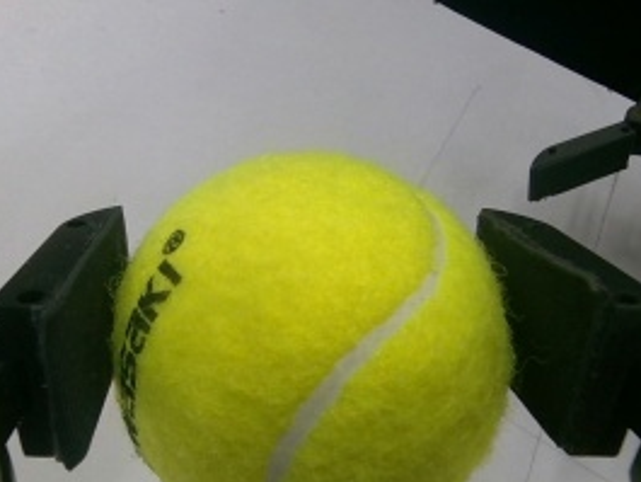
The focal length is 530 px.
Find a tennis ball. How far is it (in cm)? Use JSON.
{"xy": [313, 347], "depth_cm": 6.9}
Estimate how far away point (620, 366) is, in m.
0.076
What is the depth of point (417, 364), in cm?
7.0
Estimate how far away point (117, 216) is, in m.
0.105
